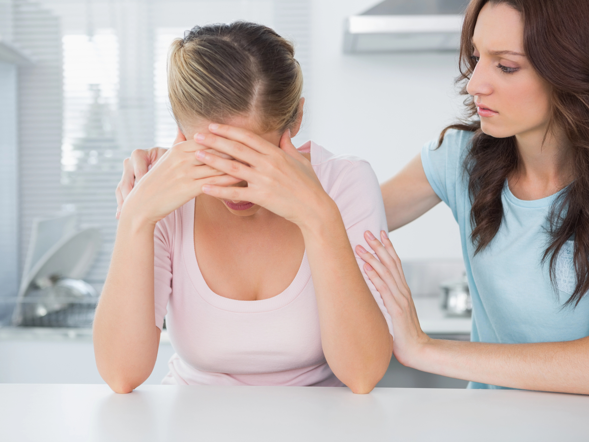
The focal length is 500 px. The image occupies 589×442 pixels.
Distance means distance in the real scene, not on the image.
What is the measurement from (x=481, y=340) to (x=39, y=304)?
1717 mm

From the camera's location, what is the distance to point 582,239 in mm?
884

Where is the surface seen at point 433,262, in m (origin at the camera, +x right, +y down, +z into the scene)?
(0.66, 0.20, 2.34)

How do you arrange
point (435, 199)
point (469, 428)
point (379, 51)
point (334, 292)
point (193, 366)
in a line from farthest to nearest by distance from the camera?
point (379, 51) > point (435, 199) > point (193, 366) > point (334, 292) > point (469, 428)

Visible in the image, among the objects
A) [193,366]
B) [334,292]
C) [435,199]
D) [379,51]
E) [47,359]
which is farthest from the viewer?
[379,51]

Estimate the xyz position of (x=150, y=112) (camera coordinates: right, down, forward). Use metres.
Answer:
(-0.71, -0.54, 2.45)

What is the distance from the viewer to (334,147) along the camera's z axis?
7.82 ft

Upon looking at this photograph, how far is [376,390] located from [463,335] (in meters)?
1.20

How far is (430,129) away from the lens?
2.37m

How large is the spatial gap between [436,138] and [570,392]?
0.64m

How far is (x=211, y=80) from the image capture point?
787 millimetres

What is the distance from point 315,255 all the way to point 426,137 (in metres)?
1.74

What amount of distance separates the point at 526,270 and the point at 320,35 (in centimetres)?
171

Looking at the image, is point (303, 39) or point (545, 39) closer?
point (545, 39)

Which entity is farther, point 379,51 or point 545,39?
point 379,51

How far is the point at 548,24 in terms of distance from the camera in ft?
2.74

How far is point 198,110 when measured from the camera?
2.67ft

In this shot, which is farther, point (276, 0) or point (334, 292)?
point (276, 0)

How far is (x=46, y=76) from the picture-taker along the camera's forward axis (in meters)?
2.42

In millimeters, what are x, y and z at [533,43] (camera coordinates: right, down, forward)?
(407, -303, 845)

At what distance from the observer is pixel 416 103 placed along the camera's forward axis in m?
2.35

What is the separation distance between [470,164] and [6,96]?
7.02 ft

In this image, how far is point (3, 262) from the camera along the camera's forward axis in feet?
7.59
